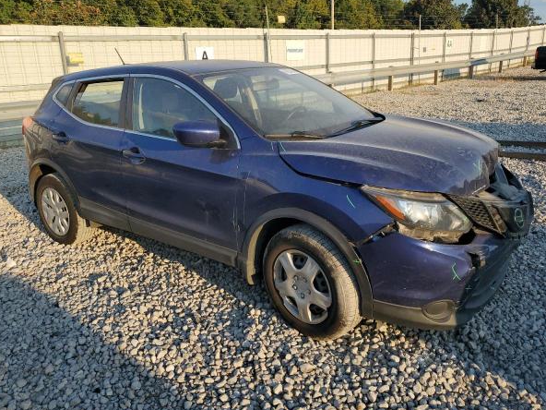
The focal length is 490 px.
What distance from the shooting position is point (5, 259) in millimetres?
4754

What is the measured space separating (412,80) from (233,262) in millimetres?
20495

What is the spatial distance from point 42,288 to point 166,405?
6.50ft

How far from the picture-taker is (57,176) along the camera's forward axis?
4834 millimetres

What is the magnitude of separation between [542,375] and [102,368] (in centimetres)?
266

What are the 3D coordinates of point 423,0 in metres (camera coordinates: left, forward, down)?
(-19.35, 62.65, -26.22)

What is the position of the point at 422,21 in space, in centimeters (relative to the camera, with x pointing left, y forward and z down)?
(-1934, 6301, -2363)

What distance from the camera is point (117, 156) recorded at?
13.4 feet

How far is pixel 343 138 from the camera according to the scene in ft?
11.1

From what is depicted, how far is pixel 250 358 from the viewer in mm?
3127

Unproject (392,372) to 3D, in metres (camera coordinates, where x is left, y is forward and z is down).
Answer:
(-0.71, 2.93, 1.00)

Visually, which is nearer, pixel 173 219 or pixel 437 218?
pixel 437 218

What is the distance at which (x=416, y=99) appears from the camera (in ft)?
53.1

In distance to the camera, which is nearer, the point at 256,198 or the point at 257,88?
the point at 256,198

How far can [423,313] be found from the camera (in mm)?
2819

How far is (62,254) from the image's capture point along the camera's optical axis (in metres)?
4.82

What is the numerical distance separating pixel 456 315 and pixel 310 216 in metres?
1.02

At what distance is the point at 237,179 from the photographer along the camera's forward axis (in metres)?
3.30

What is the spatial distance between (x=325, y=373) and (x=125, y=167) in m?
2.29

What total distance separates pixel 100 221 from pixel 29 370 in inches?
65.6

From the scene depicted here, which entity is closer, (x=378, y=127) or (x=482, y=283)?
(x=482, y=283)
